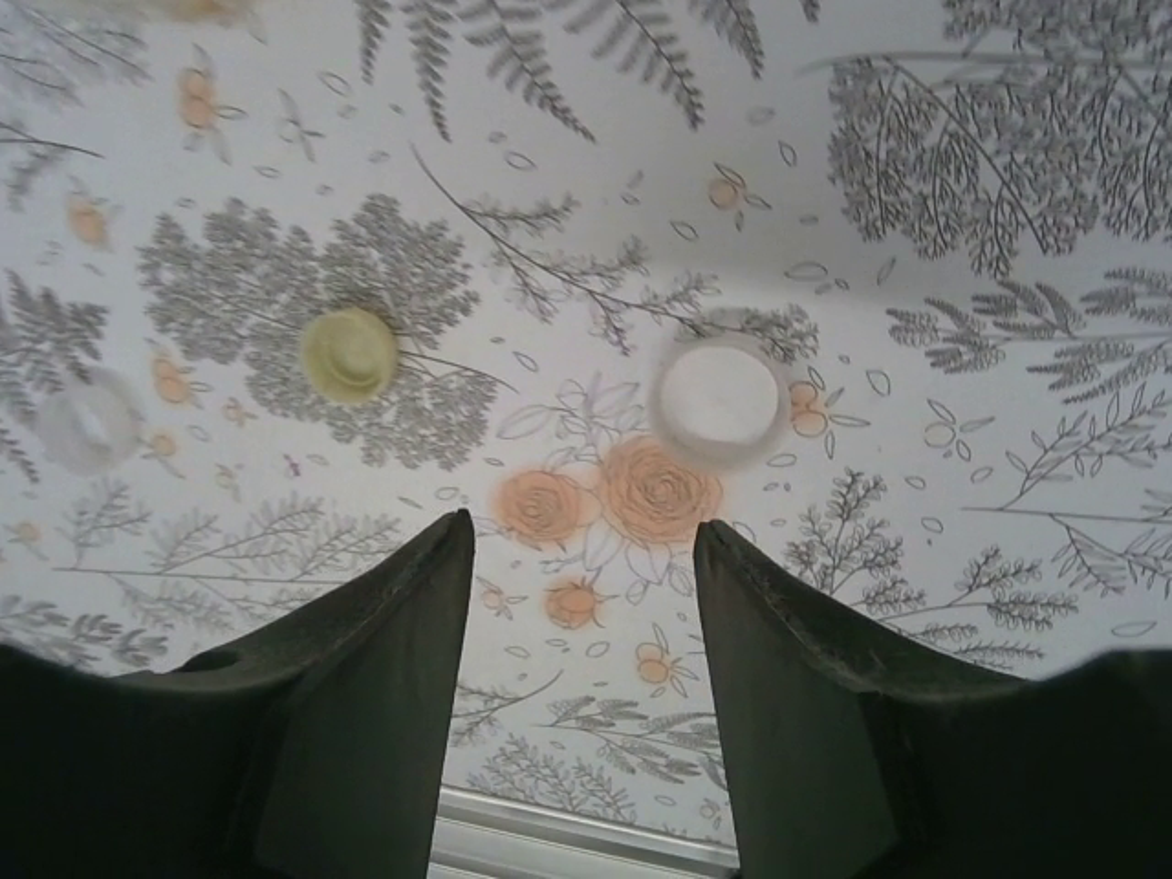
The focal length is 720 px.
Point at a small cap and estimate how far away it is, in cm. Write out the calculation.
Location: (348, 347)
Edges: (328, 313), (371, 398)
Size in the image = √((371 − 328)² + (398 − 313)²) = 95 px
Actual size ≈ 3.1 cm
Depth = focal length × actual size / size in the image = 720 × 3.1 / 95 = 23.5 cm
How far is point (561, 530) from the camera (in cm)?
24.7
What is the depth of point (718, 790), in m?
0.273
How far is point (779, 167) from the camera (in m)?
0.194
